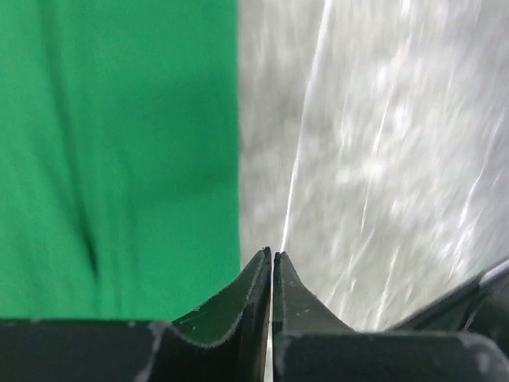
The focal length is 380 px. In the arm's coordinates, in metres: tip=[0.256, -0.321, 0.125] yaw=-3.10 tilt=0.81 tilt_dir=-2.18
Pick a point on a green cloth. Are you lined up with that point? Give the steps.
Green cloth: at (110, 78)
Going straight down, the gripper lands at: (187, 204)
Offset right in the picture ≈ -0.038 m
Offset up in the picture ≈ 0.074 m
Picture right, in the arm's axes = (cos(yaw), sin(yaw)) = (cos(-3.10), sin(-3.10)) = (-0.999, -0.042)
Picture up, in the arm's axes = (-sin(yaw), cos(yaw)) = (0.042, -0.999)
Move = offset right × picture right + offset up × picture up = -0.038 × (-0.999, -0.042) + 0.074 × (0.042, -0.999) = (0.041, -0.072) m
New position = tip + move = (0.256, -0.321) + (0.041, -0.072) = (0.297, -0.393) m
Length of the move = √(0.041² + (-0.072)²) = 0.083 m
Lined up (within 0.02 m)? 0.083 ≥ 0.02, so no
